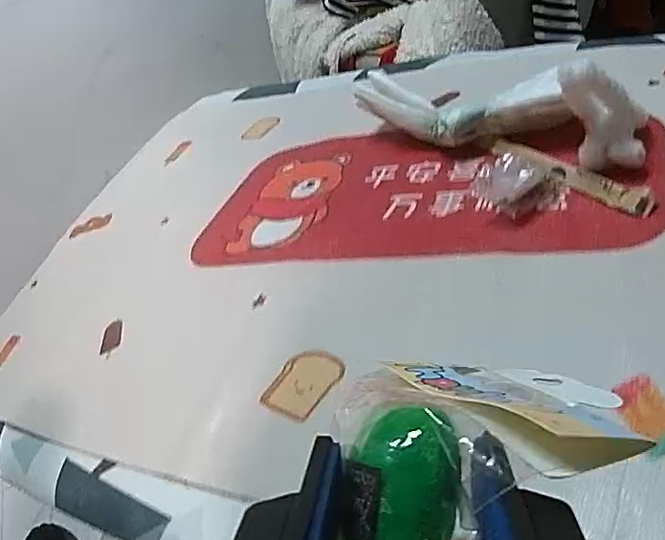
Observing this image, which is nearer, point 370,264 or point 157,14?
point 370,264

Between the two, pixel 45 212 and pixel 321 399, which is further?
pixel 45 212

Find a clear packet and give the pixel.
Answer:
(401, 510)

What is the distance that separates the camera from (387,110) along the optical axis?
48.5 centimetres

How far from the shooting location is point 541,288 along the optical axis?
31.0 centimetres

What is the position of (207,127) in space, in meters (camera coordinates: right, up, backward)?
(-0.164, 0.184, -0.738)

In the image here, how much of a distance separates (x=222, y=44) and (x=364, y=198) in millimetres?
895

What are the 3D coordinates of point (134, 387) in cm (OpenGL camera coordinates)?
(-14.0, -7.9, -39.0)

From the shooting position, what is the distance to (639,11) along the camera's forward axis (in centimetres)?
87.0

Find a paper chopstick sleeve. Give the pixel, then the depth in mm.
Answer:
(606, 190), 346 mm

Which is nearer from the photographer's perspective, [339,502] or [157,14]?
[339,502]

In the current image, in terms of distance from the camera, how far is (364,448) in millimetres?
116

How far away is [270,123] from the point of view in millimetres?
669

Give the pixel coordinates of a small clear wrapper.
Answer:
(515, 176)

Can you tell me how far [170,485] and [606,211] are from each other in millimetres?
308

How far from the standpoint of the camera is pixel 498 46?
0.730m

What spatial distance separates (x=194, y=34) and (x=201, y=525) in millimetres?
1108

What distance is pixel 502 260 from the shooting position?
1.121 feet

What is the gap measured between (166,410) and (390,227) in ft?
0.643

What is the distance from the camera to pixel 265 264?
1.439 ft
